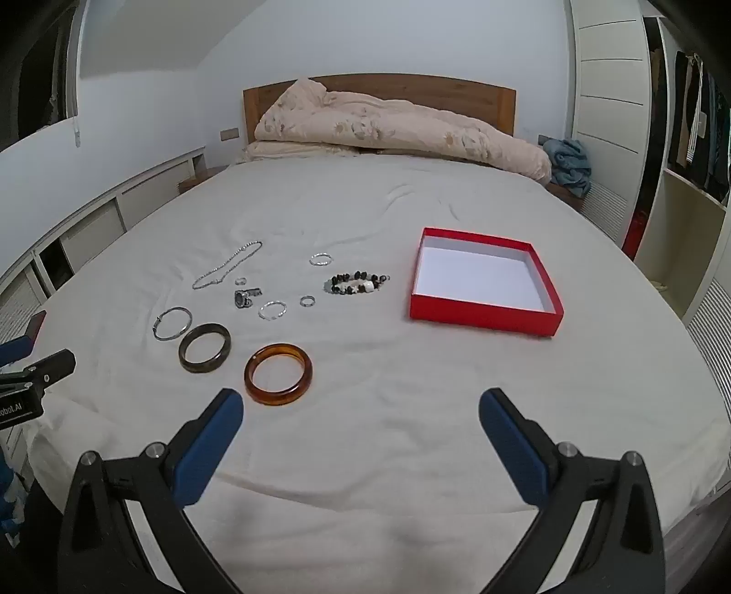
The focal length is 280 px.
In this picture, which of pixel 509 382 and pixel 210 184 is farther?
pixel 210 184

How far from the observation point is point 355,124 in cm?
121.2

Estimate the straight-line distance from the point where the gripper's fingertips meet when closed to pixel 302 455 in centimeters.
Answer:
13.7

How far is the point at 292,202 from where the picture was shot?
28.00 inches

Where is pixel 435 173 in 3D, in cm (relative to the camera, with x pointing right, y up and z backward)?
(28.8, 52.3, -98.2)

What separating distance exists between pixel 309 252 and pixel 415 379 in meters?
0.305

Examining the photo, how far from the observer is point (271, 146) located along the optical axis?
134.3 cm

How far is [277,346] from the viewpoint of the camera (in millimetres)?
305

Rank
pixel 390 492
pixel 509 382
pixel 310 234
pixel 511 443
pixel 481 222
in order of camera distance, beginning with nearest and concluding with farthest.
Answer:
pixel 511 443 → pixel 390 492 → pixel 509 382 → pixel 310 234 → pixel 481 222

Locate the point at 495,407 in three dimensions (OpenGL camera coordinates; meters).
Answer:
(0.050, -0.037, -0.091)

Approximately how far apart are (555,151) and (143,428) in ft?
6.837

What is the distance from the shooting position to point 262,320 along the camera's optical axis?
13.75 inches

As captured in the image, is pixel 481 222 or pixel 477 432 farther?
pixel 481 222

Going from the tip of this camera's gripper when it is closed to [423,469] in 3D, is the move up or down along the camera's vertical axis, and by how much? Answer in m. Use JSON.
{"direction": "down", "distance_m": 0.100}

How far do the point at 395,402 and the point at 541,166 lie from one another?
4.821 ft

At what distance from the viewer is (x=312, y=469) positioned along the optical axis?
20.6cm

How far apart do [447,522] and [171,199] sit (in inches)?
85.03

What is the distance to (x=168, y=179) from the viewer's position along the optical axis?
1.450m

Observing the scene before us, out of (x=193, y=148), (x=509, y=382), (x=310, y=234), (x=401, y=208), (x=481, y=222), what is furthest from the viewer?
(x=193, y=148)

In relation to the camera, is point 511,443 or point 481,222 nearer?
point 511,443

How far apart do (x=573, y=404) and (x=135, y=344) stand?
1.885ft

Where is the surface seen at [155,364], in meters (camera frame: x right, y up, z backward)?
(-0.266, -0.074, -0.286)

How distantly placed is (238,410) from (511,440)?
0.104 meters

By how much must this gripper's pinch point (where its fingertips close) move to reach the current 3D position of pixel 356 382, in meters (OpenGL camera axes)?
(-0.007, -0.039, -0.148)

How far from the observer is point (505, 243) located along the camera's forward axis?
44.2cm

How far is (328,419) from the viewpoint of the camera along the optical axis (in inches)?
9.63

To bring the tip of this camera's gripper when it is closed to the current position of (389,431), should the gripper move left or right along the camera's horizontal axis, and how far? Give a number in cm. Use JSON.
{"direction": "right", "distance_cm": 2.4}
